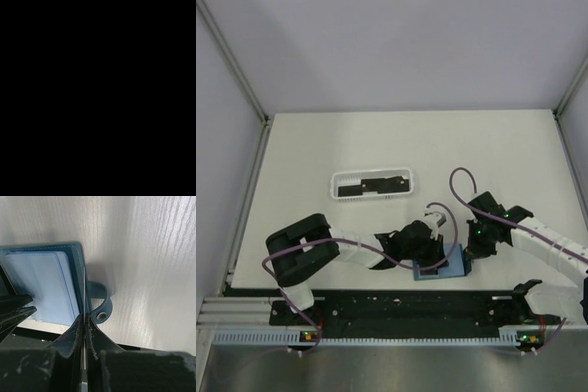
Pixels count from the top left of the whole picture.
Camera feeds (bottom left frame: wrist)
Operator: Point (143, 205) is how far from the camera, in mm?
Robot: 112 mm
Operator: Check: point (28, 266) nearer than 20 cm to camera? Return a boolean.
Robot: true
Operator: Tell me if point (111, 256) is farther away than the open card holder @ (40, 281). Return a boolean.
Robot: false
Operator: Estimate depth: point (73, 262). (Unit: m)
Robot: 0.145 m
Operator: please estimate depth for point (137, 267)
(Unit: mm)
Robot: 142 mm
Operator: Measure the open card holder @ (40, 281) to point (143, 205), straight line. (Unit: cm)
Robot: 11.5 cm
